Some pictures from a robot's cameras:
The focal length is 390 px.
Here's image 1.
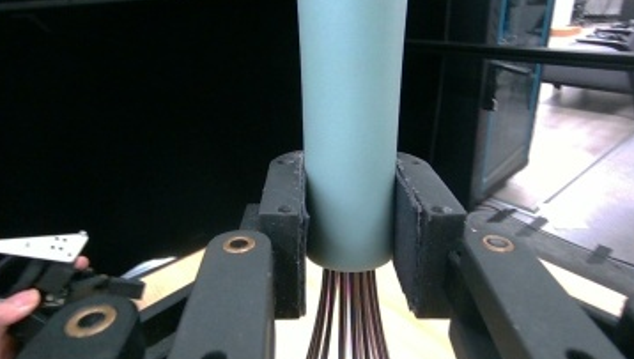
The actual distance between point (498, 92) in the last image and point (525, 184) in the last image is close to 0.7 m.
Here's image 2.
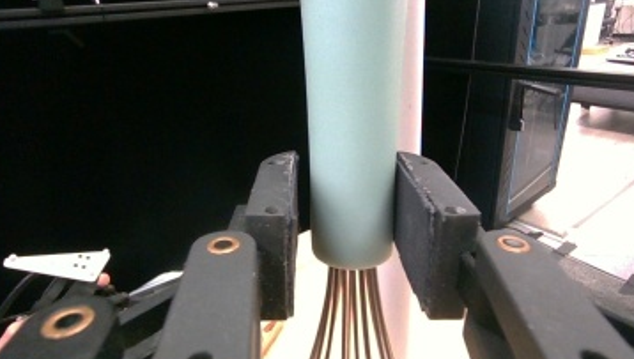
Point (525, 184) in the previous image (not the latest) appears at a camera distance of 2.0 m.
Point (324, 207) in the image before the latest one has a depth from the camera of 0.1 m.
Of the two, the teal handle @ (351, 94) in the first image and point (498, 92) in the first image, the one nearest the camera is the teal handle @ (351, 94) in the first image.
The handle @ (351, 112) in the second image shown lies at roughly 0.1 m from the camera.
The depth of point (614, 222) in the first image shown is 1.6 m.
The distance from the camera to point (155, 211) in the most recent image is 1.2 m.
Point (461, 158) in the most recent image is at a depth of 1.5 m.
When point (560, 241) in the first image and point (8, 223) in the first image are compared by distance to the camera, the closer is point (8, 223) in the first image.
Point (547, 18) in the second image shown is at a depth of 1.4 m.
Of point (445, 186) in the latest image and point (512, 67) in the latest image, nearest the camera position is point (445, 186) in the latest image.
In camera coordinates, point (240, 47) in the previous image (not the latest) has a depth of 1.2 m.
